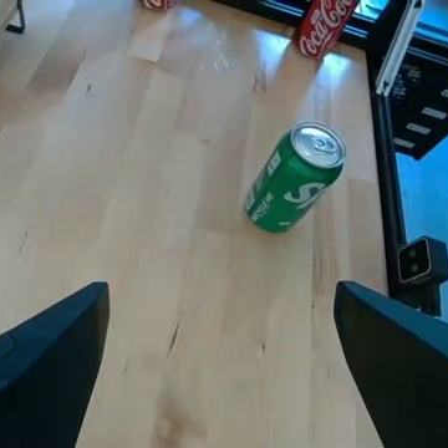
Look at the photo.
If the photo is revealed on screen with an upward wipe, which of the red can seen at [308, 35] or the green Sprite can seen at [303, 169] shows up first?

The green Sprite can

A rangefinder aimed at the green Sprite can seen at [303, 169] accidentally measured the red can seen at [308, 35] instead. Is the resulting reading for the green Sprite can seen at [303, 169] too high or too low?

Too high

